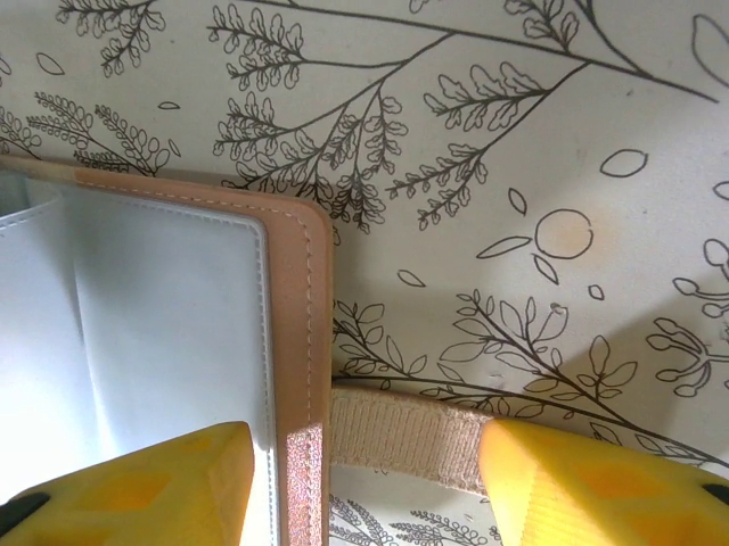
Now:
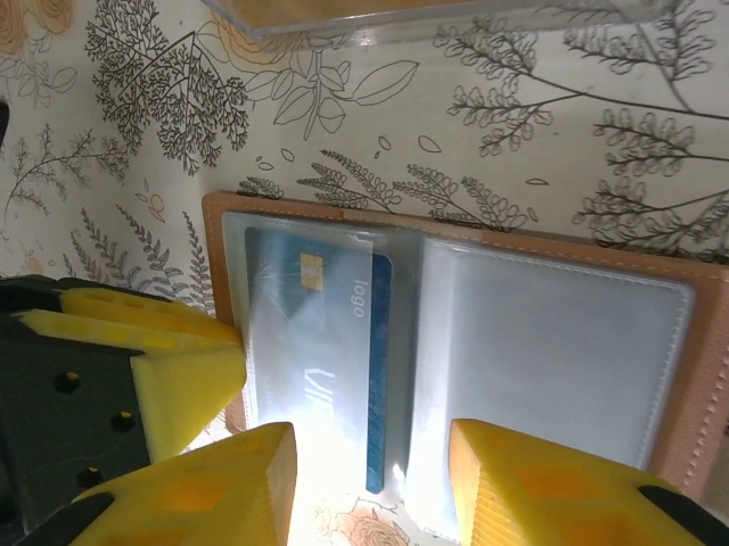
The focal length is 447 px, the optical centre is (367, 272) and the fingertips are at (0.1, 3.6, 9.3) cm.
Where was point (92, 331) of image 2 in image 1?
out of view
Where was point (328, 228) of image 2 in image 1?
out of view
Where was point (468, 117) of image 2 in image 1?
[80, 25]
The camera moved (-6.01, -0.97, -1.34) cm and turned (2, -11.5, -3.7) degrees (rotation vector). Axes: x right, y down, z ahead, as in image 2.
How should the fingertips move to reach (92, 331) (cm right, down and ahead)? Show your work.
In image 1: out of view, so can't triangulate
Depth by eye ≈ 12.7 cm
Right of the camera = (x - centre x) × depth / focal length = (92 - 367) × 12.7 / 447 = -7.8 cm
Down from the camera = (y - centre y) × depth / focal length = (331 - 272) × 12.7 / 447 = 1.7 cm
Offset = (right, down, depth) - fingertips = (-7.8, 1.7, 12.7) - (0.1, 3.6, 9.3) = (-7.9, -1.9, 3.4) cm
Between the fingers? no
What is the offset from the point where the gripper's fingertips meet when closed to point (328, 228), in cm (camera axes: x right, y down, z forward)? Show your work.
In image 1: out of view, so can't triangulate
Depth by eye ≈ 13.2 cm
Right of the camera = (x - centre x) × depth / focal length = (328 - 367) × 13.2 / 447 = -1.2 cm
Down from the camera = (y - centre y) × depth / focal length = (228 - 272) × 13.2 / 447 = -1.3 cm
Offset = (right, down, depth) - fingertips = (-1.2, -1.3, 13.2) - (0.1, 3.6, 9.3) = (-1.3, -4.9, 3.9) cm
Between the fingers? no
